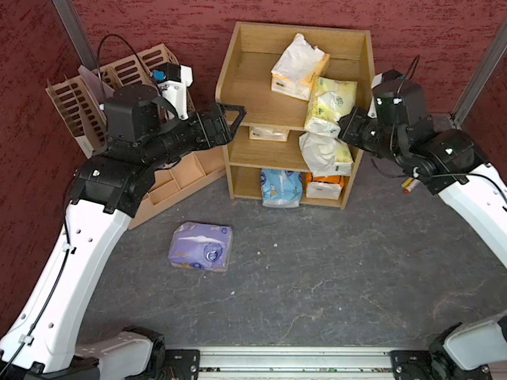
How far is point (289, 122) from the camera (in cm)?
77.4
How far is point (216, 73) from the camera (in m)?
0.753
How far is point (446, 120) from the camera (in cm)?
123.3
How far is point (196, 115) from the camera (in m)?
0.556
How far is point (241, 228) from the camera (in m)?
0.969
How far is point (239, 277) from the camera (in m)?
0.885
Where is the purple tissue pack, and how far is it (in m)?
(205, 246), 0.863 m
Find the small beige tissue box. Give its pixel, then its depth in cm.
(256, 134), 91.8 cm
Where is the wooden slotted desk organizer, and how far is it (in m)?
(168, 180), 0.982 m
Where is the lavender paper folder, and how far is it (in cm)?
(100, 90), 95.0 cm
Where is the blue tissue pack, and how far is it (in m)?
(279, 188), 0.969 m
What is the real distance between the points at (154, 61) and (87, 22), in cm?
20.7
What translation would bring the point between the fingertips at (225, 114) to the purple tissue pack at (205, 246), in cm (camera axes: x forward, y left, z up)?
20.0, 7.5, -29.6
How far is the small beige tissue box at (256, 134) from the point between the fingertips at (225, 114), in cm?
26.1
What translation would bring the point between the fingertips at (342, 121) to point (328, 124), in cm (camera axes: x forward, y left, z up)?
-0.2, 2.8, -0.7
